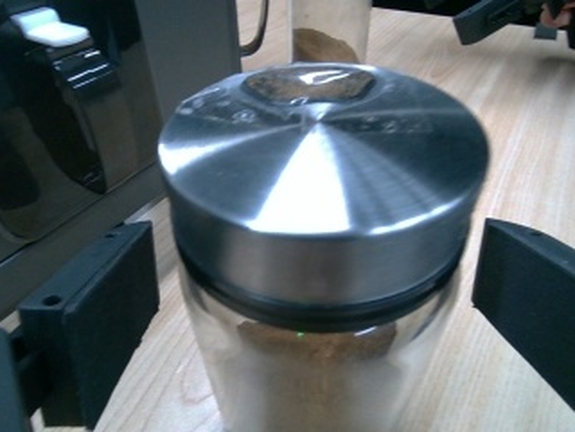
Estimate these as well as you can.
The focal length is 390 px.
**Question:** Looking at this photo, what's the depth of the spot at (x=137, y=369)?
**Answer:** 146mm.

**Question:** Looking at this photo, what's the depth of the spot at (x=518, y=193)?
**Answer:** 227mm.

**Question:** Looking at this photo, what's the depth of the spot at (x=435, y=78)?
**Answer:** 362mm.

**Question:** Looking at this photo, what's the depth of the spot at (x=42, y=272)?
**Answer:** 160mm.

**Question:** Looking at this photo, what's the depth of the spot at (x=559, y=153)?
**Answer:** 260mm.

**Question:** Looking at this photo, what's the depth of the spot at (x=191, y=389)?
**Answer:** 142mm.

